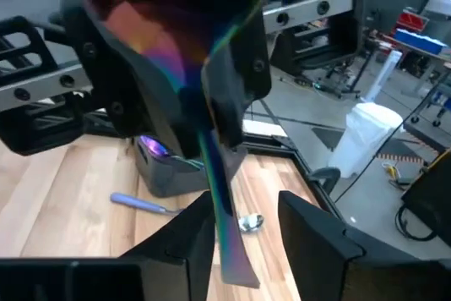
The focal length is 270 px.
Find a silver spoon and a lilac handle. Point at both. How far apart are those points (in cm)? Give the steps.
Silver spoon: pixel (250, 222), depth ≈ 50.2 cm
Lilac handle: pixel (130, 201), depth ≈ 46.2 cm
Difference in the image plane ≈ 21.1 cm
Depth difference = 50.2 - 46.2 = 4.0 cm
Total distance = √(difference in the image plane² + depth difference²) = √(21.1² + 4.0²) = 21.5 cm
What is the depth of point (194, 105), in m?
0.081
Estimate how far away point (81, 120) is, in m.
0.144
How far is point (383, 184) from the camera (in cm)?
265.0
